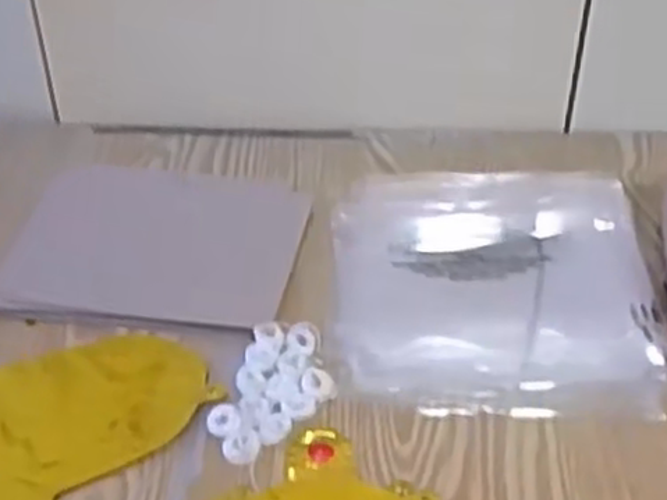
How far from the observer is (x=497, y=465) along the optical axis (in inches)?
21.91

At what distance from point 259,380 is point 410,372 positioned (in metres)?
0.097

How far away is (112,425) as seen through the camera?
0.573 m

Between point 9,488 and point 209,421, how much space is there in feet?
0.400

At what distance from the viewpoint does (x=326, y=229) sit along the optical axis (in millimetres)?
743

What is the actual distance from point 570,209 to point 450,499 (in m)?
0.303

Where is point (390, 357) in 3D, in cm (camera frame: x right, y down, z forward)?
(3.6, 7.1, 62.5)

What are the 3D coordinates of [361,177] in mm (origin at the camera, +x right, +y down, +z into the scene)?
(22, -60, 806)

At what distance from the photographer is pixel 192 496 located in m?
0.534

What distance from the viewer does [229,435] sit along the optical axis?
0.559m

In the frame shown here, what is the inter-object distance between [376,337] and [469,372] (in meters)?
0.066

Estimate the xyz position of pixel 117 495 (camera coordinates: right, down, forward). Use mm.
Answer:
(-125, 141, 536)

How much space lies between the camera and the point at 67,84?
85.5cm

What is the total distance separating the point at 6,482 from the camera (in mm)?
536

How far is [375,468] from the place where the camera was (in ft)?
1.806

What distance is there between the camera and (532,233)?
73.3 centimetres
